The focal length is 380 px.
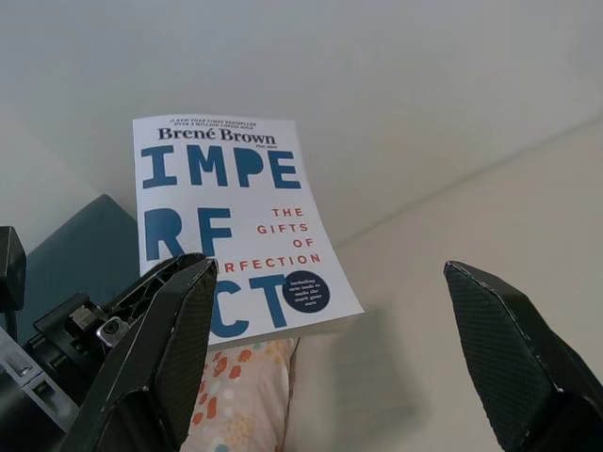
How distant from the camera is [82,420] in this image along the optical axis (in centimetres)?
6.2

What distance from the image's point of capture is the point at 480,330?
94 mm

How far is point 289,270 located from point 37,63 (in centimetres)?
87.6

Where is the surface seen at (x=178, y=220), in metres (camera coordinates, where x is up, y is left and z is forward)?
(0.001, 0.081, 0.250)

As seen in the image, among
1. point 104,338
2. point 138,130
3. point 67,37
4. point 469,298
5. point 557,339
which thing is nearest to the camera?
point 557,339

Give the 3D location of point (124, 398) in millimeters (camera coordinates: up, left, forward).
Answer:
(-29, 30, 64)

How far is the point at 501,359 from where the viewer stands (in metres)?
0.083

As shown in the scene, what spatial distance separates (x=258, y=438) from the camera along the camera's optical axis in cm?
60.1

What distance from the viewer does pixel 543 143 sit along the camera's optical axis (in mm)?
788

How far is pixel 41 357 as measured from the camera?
15.4 centimetres

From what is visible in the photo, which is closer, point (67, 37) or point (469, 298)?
point (469, 298)

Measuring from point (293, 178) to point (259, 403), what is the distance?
0.488 metres

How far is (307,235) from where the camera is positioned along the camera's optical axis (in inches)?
11.17

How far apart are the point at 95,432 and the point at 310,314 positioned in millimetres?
186

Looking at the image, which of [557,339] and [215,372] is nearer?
[557,339]

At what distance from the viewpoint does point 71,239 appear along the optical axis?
0.870m

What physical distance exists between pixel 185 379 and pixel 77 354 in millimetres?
104

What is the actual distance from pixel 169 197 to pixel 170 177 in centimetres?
1.7

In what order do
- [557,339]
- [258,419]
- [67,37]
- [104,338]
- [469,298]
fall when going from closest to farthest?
[557,339] → [469,298] → [104,338] → [258,419] → [67,37]

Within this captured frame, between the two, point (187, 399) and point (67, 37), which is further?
point (67, 37)

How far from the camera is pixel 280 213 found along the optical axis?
0.935 feet

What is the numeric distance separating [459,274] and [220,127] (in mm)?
245

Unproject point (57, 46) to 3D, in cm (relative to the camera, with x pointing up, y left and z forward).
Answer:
(36.7, 51.1, 79.9)
